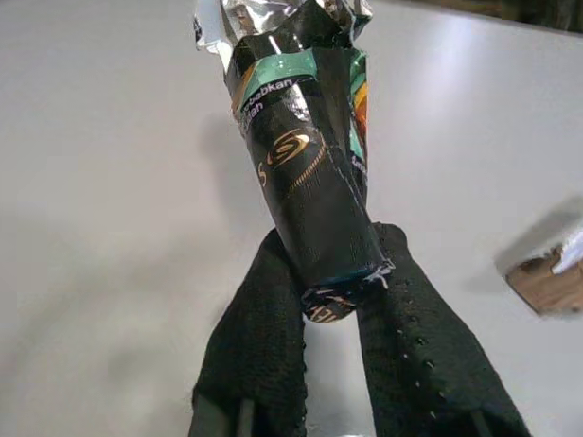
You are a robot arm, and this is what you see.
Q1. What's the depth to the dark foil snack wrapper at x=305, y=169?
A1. 8.1 centimeters.

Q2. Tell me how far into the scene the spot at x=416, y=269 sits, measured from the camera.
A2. 7.7 centimeters.

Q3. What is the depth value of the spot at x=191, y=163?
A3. 25.0 centimeters.

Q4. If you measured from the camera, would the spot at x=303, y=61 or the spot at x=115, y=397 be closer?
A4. The spot at x=303, y=61.

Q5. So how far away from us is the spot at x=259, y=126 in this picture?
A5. 9.1 centimeters.

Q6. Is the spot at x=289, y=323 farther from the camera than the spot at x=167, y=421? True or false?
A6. False.

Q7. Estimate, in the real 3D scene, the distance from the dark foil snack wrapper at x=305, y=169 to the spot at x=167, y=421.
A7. 11.7 centimeters.

